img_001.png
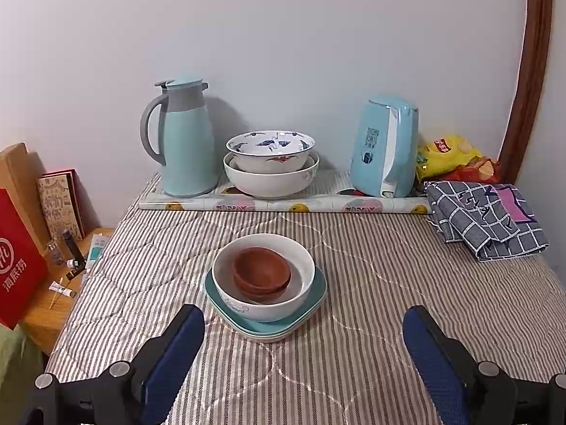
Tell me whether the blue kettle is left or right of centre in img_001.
right
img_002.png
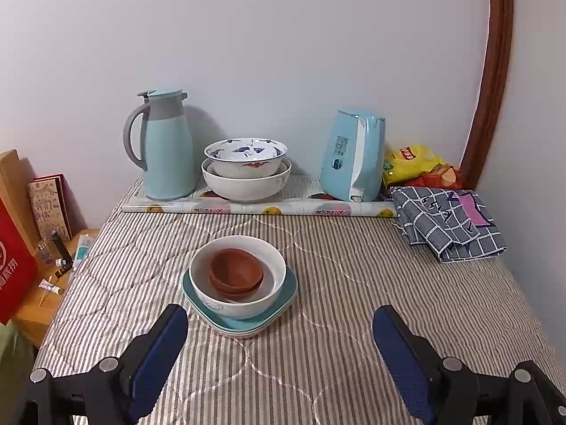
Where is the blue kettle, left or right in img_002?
left
